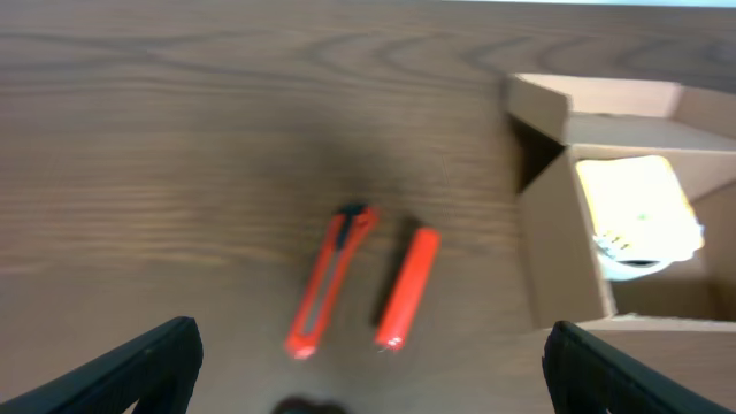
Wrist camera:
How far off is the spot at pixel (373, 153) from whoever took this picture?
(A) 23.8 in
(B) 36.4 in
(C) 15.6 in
C

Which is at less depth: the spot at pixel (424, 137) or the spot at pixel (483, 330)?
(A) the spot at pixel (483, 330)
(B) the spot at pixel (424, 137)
A

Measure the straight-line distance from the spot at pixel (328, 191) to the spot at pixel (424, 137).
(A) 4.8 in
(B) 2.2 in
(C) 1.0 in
A

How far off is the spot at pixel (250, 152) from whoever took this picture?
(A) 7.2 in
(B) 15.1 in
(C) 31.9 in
B

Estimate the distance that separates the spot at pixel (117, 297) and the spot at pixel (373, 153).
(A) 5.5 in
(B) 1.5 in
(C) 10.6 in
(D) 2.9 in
C

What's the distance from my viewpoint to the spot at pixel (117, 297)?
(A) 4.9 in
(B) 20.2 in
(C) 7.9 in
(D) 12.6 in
D

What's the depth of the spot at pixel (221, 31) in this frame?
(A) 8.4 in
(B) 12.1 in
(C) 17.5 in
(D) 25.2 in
C

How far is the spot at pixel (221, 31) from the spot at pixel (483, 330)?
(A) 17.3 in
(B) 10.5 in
A

